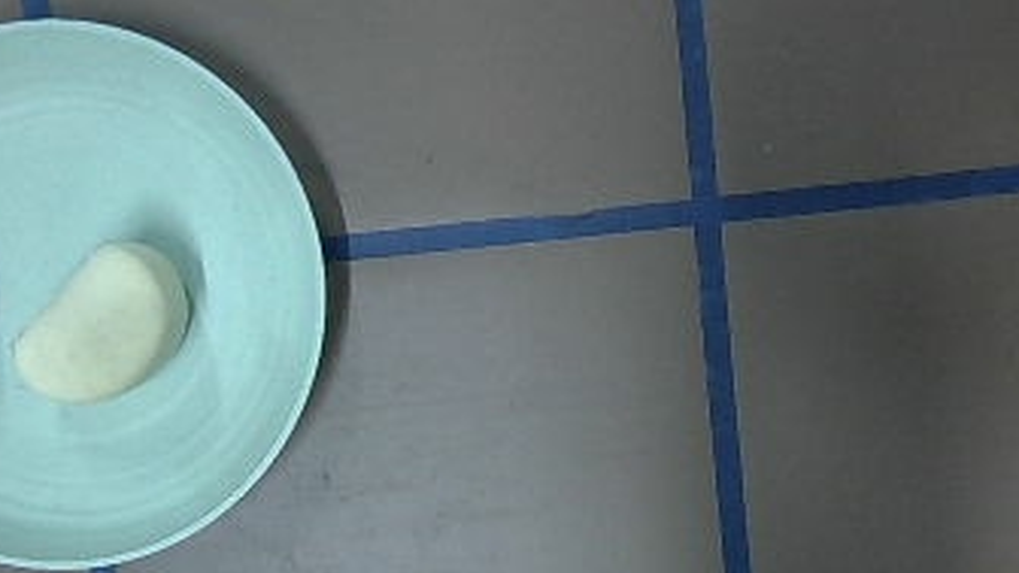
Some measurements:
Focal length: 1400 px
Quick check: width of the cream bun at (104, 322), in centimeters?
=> Something like 4.3 centimeters.
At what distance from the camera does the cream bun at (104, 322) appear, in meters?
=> Maybe 0.495 meters.
